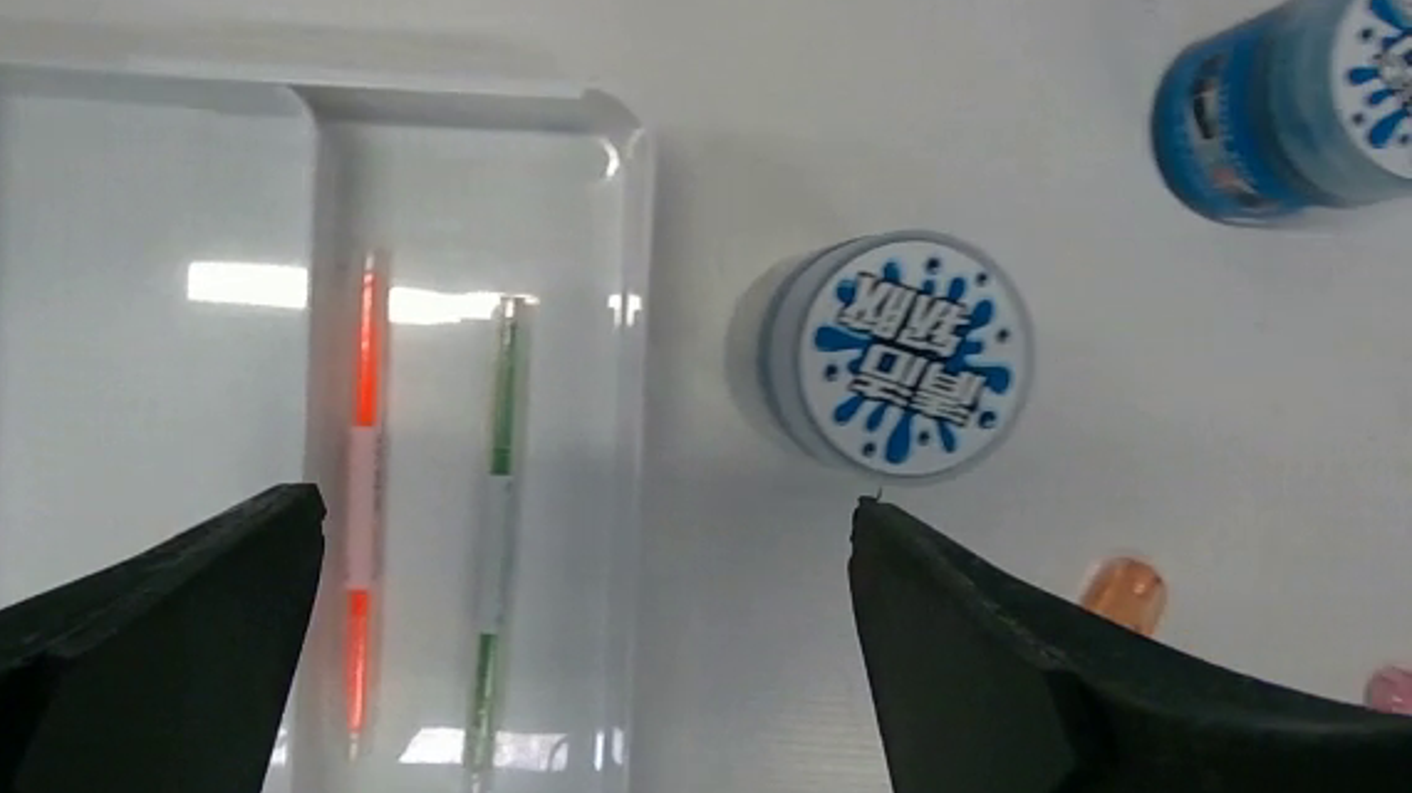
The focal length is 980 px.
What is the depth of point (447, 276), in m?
0.289
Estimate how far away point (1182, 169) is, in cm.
30.4
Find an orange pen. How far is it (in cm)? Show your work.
Position in the image: (367, 385)
Endpoints: (359, 734), (371, 256)
Span in pixels = √((371 − 359)² + (734 − 256)²) = 478 px
Real span ≈ 14.4 cm
Depth = focal length × real span ÷ span in pixels = 980 × 14.4 ÷ 478 = 29.5 cm
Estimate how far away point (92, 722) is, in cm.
8.7
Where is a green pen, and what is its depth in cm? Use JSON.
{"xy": [511, 353], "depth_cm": 29.3}
